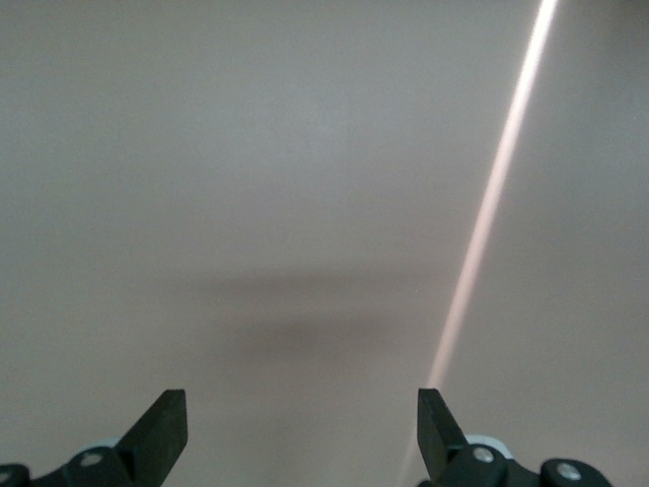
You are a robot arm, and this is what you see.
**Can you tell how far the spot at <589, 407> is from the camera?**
Somewhere near 62.0 centimetres.

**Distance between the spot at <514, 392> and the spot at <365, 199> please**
Roughly 38.3 centimetres.

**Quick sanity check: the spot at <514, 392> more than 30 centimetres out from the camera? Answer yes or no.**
yes

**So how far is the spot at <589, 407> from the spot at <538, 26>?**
I get 57.7 centimetres.

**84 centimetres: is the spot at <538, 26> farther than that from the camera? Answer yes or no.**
no

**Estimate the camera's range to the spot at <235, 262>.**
It's about 56.3 centimetres away.

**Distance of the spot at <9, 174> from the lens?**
Around 53.2 centimetres.

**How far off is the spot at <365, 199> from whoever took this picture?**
The camera is 55.6 centimetres from the spot at <365, 199>.

